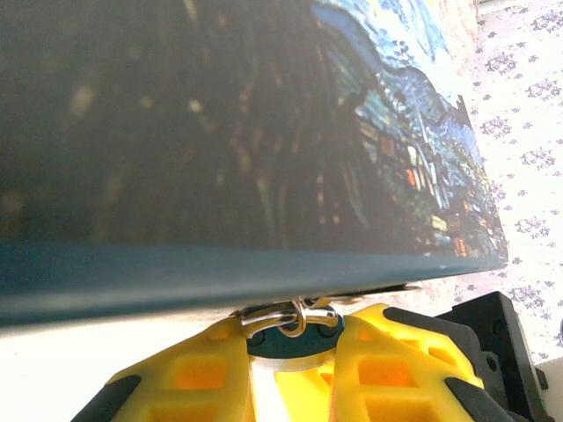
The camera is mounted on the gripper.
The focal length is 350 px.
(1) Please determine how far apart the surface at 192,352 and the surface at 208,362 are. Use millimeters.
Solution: 5
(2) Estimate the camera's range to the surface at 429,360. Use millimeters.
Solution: 68
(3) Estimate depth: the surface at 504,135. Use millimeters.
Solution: 606
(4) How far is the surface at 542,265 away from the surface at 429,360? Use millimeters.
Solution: 632
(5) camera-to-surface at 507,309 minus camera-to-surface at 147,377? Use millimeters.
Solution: 80
